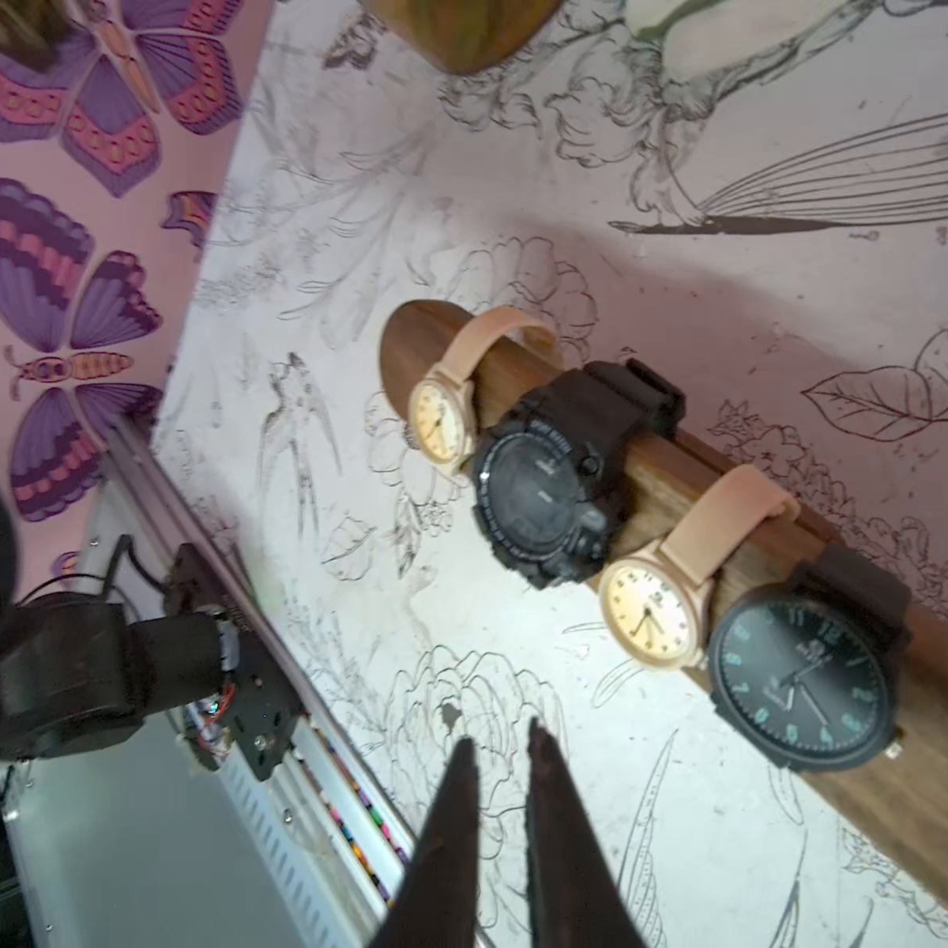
Should someone push the tan watch seen at (653, 584) rightward, as the camera sees it, to bring it within the gripper's reach? Return JSON. -> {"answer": "no"}
Suppose a robot must pull the tan watch seen at (653, 584), not push it, so it ends up further off-centre in the image. Which side of the tan watch seen at (653, 584) should the gripper hold, left or right? Return JSON. -> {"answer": "right"}
